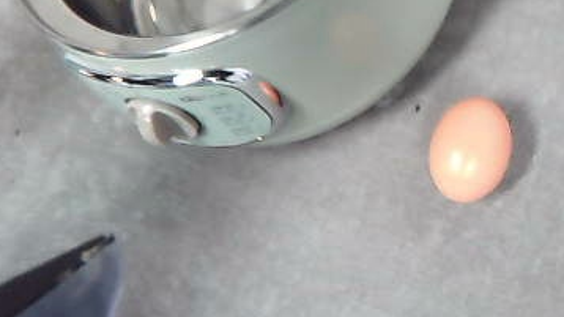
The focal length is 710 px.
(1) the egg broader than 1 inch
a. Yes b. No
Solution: a
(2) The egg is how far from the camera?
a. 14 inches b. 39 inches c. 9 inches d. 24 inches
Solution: a
